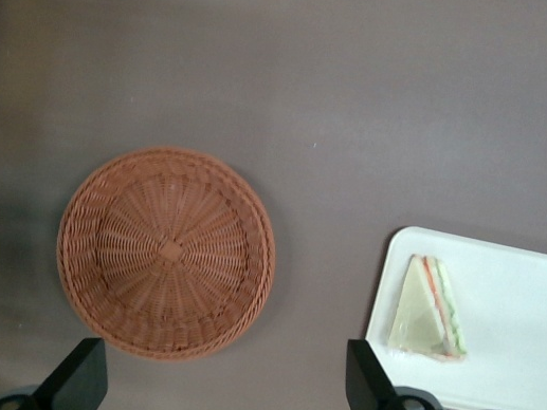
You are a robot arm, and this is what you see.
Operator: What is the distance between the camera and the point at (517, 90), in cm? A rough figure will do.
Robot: about 60 centimeters
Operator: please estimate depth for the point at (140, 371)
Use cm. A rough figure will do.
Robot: about 61 centimeters
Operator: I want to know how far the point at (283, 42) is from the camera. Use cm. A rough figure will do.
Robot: about 57 centimeters
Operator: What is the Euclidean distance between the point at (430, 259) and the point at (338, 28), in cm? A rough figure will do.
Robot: about 36 centimeters
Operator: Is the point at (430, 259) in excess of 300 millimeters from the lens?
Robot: yep
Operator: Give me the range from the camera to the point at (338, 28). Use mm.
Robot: about 575 millimeters
